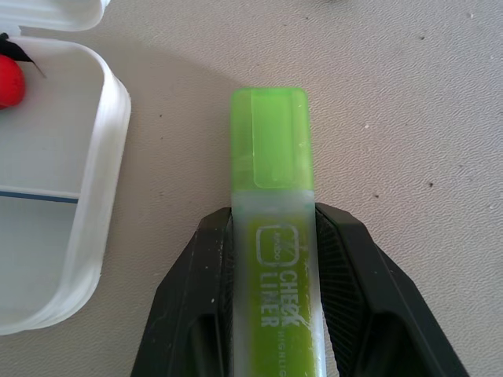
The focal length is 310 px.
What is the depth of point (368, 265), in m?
0.06
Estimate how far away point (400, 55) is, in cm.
12.0
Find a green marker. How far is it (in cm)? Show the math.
Pixel: (278, 320)
Edge pixels: (234, 233), (315, 232)
Size in pixels = sqrt((315 - 234)^2 + (233 - 232)^2) = 81 px
Real size ≈ 2.2 cm
Depth = focal length * real size / size in pixels = 310 * 2.2 / 81 = 8.4 cm
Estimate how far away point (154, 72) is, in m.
0.12
